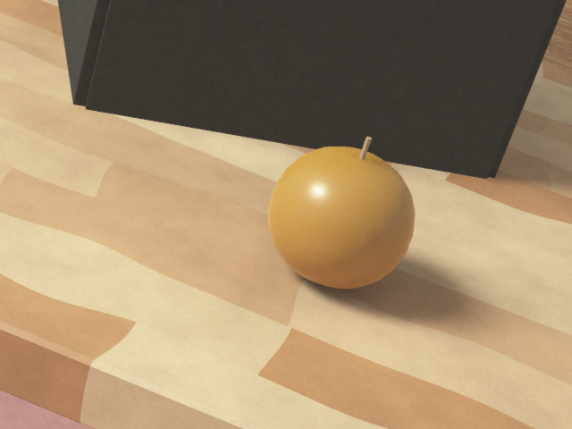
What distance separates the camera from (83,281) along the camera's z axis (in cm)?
52.8

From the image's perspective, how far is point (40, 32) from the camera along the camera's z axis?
2.468ft

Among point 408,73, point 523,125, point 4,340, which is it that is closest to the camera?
point 4,340

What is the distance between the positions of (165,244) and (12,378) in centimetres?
10.8

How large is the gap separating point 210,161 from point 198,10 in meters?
0.078

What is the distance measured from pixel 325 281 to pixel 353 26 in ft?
0.581

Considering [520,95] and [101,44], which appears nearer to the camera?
[101,44]

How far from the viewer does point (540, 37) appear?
0.711 m

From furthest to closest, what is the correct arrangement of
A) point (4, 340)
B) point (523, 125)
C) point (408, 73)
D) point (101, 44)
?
point (523, 125) > point (408, 73) > point (101, 44) > point (4, 340)

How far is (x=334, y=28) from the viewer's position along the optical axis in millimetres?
682

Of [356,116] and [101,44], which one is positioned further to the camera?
[356,116]

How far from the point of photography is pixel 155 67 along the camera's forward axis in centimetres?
67.3

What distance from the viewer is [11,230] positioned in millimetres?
548

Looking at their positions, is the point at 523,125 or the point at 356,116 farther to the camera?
the point at 523,125

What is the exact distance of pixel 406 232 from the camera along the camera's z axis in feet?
1.847

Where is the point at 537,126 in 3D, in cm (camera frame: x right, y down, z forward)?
(16.8, -5.9, 85.8)

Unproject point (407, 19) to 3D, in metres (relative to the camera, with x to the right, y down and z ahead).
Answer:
(0.065, -0.105, 0.688)

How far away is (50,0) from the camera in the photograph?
2.637ft

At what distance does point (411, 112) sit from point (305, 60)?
0.071m

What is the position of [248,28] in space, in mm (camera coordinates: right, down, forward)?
(-20, -98, 672)

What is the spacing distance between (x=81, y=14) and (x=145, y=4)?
5.8 centimetres

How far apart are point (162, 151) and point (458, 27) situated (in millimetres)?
176

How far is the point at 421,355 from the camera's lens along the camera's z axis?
0.554 meters
